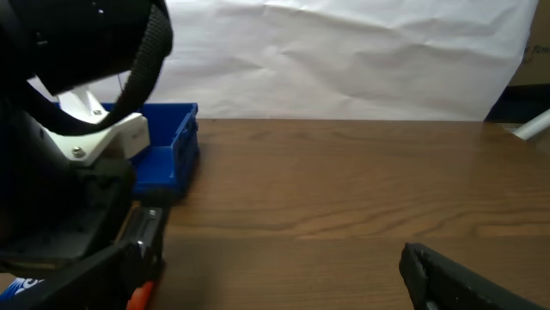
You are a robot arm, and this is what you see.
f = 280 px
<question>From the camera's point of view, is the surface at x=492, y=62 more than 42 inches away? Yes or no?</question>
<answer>no</answer>
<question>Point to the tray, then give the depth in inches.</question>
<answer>x=172, y=146, 13.4 inches</answer>
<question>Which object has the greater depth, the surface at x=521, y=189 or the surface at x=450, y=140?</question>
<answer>surface at x=450, y=140</answer>
